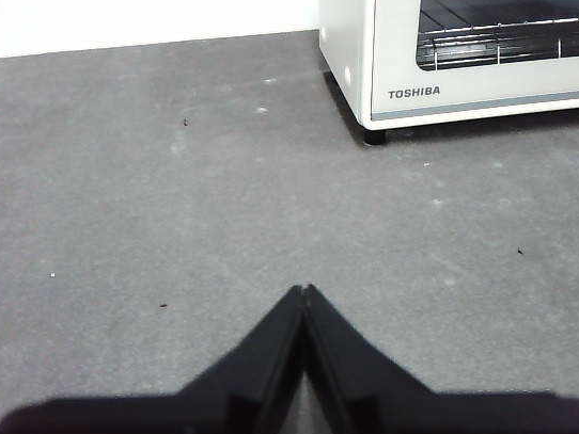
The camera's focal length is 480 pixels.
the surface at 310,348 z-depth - 10.8 cm
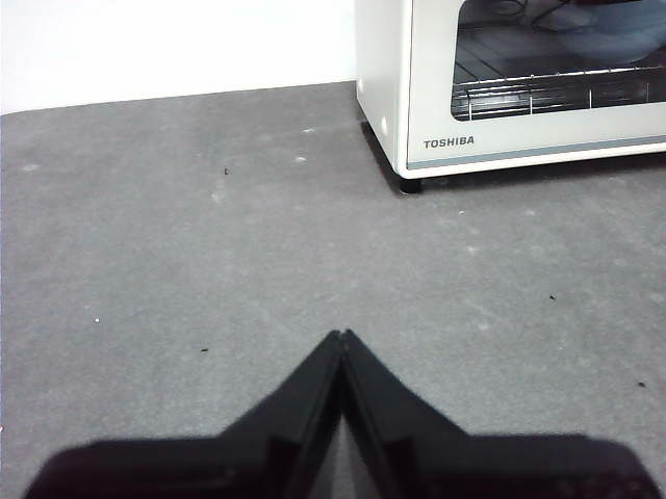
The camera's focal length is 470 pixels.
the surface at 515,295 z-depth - 30.4 cm
